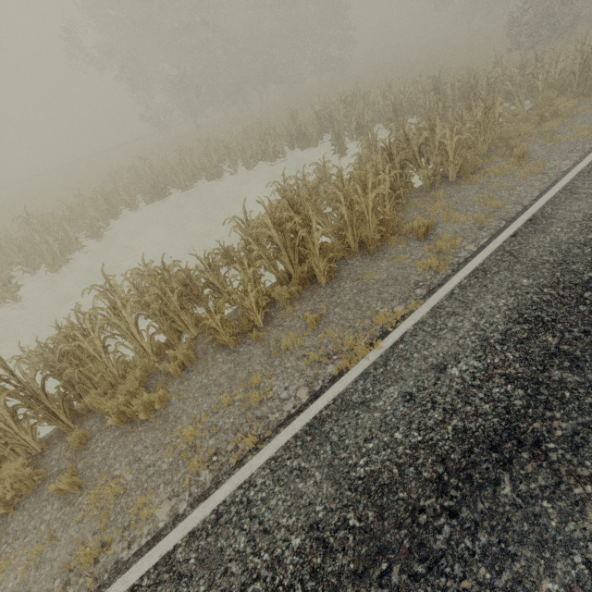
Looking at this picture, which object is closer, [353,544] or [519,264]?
[353,544]

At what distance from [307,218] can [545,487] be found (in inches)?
191

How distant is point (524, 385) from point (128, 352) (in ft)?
27.5

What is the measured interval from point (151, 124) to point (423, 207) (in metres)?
33.2

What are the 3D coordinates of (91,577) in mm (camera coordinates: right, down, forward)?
(-2396, 3293, 3461)

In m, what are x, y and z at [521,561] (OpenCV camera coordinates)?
(1.92, 2.27, 2.53)

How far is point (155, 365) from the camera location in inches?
217

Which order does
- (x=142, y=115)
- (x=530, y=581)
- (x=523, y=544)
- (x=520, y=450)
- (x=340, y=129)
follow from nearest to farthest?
(x=530, y=581) < (x=523, y=544) < (x=520, y=450) < (x=340, y=129) < (x=142, y=115)

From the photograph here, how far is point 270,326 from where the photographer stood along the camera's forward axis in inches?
236

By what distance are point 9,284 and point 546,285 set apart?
1630 centimetres

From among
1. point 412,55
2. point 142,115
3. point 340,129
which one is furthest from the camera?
point 412,55

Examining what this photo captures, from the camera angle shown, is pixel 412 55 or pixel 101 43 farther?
pixel 412 55

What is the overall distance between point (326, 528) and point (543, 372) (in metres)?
3.21

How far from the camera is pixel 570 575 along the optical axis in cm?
240

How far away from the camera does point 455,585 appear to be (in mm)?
2523

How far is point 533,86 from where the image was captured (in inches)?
527

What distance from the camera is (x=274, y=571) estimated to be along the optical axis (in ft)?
9.62

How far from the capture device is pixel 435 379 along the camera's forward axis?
403cm

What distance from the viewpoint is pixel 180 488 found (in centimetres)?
398

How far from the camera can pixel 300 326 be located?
19.0 feet
